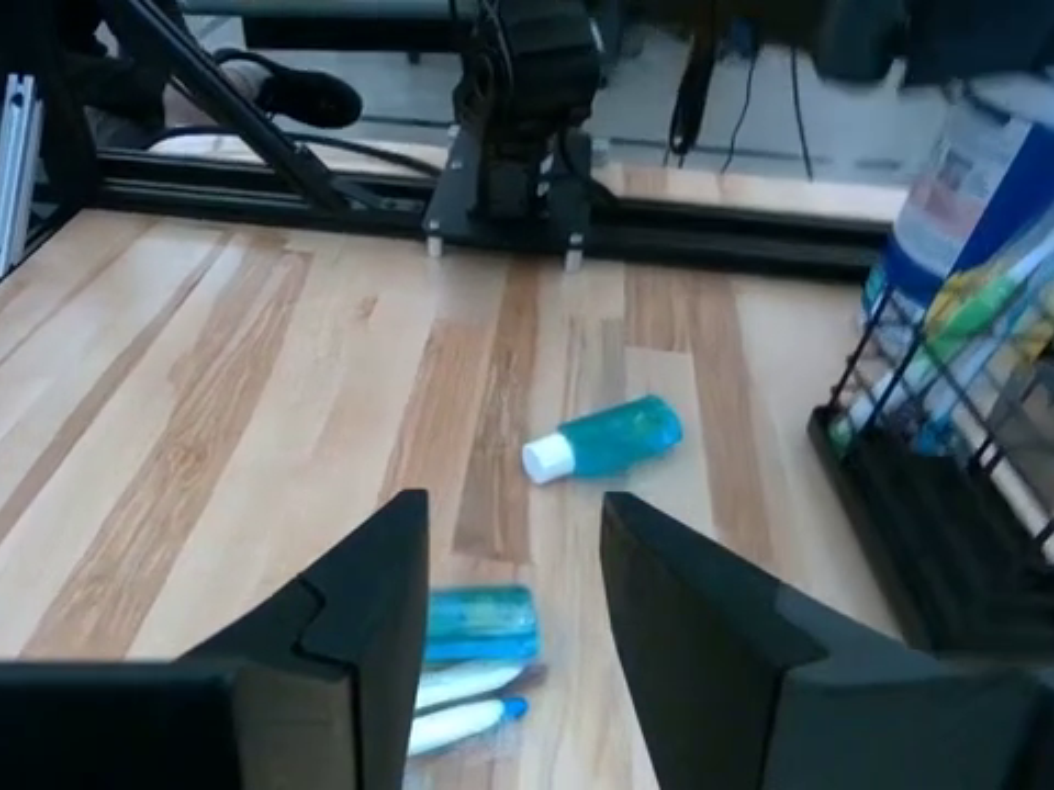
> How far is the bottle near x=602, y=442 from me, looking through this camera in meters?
Roughly 0.39 meters.
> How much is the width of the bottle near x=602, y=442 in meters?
0.03 meters, roughly.
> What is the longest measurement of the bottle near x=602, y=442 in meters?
Around 0.09 meters long.
